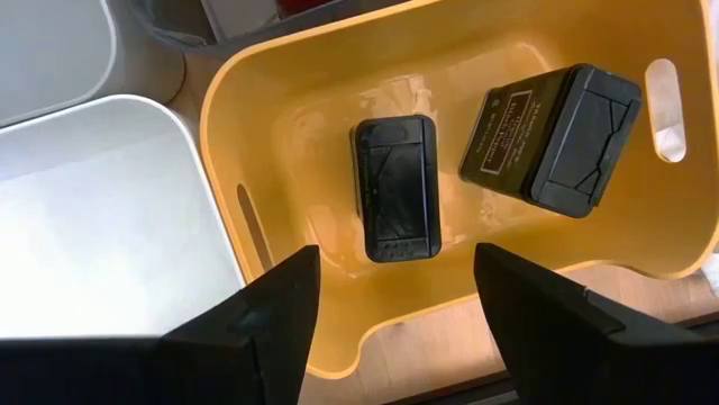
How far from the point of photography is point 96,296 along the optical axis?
0.229m

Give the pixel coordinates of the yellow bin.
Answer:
(281, 113)

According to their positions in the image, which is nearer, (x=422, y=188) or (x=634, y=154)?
(x=422, y=188)

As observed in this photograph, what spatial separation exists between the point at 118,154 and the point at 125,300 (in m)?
0.092

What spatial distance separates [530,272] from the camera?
83mm

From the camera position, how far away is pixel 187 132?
14.4 cm

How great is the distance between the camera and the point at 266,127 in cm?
20.6

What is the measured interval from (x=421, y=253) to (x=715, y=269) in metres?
0.233

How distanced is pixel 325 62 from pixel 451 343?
201mm

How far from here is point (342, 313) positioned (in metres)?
0.200

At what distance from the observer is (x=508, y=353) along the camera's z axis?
0.087 metres

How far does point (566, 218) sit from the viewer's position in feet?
0.751

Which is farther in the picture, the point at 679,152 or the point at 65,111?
the point at 679,152

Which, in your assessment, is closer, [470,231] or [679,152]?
[679,152]

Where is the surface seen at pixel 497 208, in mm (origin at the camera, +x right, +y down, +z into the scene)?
(89, 4, 232)

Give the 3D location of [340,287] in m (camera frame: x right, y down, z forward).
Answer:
(-0.010, 0.052, 0.225)

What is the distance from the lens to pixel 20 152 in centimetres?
21.3

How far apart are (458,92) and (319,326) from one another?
0.157 m
